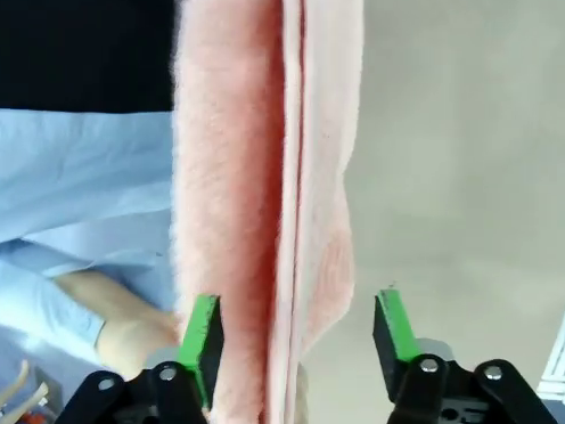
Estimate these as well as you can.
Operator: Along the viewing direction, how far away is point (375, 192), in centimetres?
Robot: 55.3 cm.
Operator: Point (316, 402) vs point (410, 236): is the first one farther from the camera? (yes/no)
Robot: Yes.
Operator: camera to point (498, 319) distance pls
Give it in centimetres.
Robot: 53.5 cm.
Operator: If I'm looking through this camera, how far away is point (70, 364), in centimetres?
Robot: 217.7 cm.
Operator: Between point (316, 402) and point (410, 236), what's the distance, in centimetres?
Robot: 33.6 cm.
